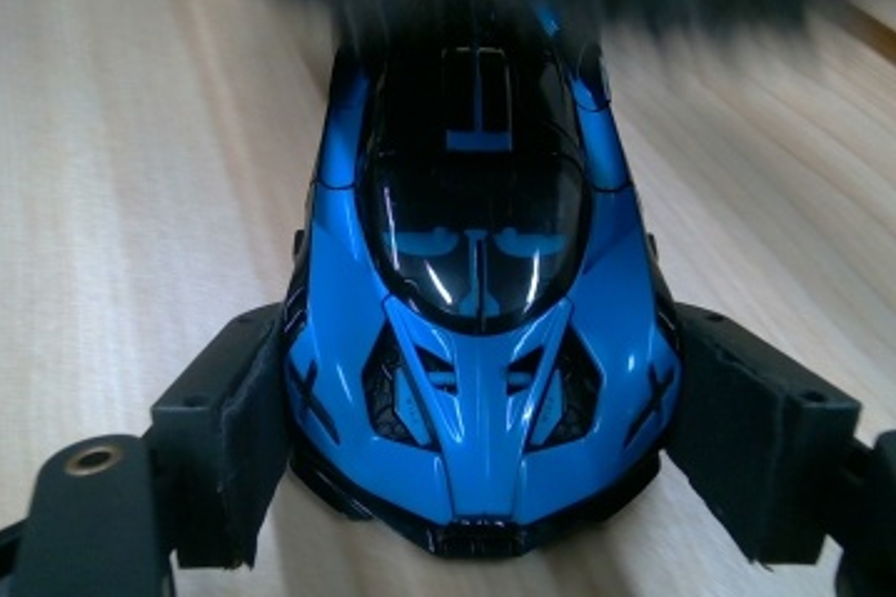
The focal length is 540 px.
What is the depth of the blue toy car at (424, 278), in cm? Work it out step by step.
Real size ≈ 5.7 cm
Edges: (295, 278), (662, 278)
Size in pixels = 662 - 295 = 367 px
Depth = focal length × real size / size in pixels = 540 × 5.7 / 367 = 8.4 cm
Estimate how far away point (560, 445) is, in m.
0.073
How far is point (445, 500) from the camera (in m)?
0.071
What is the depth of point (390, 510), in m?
0.073
